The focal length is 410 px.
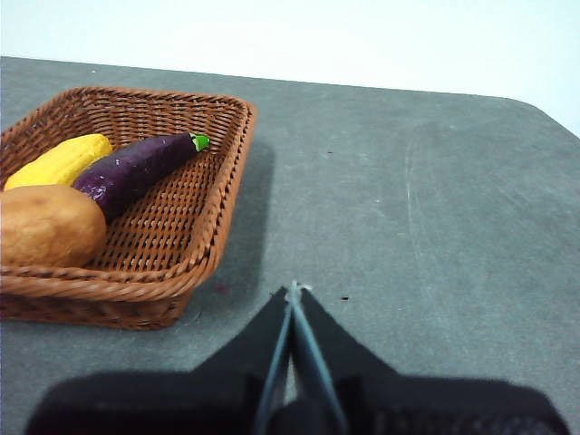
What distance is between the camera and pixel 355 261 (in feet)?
1.09

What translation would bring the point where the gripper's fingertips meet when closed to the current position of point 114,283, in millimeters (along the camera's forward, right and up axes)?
(80, -91, -3)

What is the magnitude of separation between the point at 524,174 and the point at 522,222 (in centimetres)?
11.7

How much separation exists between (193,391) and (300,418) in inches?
1.93

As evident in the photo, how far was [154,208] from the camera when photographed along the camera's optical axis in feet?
1.13

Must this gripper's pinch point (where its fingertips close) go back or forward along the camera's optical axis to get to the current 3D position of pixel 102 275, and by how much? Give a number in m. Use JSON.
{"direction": "forward", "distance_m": 0.082}

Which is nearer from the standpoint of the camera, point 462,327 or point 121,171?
point 462,327

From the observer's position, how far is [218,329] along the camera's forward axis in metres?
0.26

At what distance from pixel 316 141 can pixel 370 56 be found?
0.26 meters

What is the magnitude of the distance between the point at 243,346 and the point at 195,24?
2.225 feet

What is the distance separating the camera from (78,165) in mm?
324

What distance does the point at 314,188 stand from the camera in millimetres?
423

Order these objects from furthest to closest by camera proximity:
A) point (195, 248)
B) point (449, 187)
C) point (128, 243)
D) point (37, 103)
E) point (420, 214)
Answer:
point (37, 103), point (449, 187), point (420, 214), point (128, 243), point (195, 248)

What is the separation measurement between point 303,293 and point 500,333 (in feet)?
0.72

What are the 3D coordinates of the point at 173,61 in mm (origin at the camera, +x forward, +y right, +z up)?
(696, -210, 263)

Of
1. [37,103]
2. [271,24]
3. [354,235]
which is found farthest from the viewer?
[271,24]

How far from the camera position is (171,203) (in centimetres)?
35.5

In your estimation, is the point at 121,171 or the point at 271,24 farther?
the point at 271,24

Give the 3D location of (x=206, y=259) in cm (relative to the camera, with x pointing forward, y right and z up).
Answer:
(22.5, -5.0, -2.4)

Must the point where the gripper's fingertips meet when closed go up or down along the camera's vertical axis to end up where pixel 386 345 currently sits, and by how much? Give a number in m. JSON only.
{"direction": "down", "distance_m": 0.054}

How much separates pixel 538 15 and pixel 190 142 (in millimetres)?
587

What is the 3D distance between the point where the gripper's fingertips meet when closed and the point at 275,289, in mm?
177

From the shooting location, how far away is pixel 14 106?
530mm

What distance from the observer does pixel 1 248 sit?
0.755 feet

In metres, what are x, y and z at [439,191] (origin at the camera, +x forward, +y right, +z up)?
(0.441, 0.153, 0.027)

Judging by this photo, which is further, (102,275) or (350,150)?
(350,150)

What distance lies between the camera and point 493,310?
30.0cm
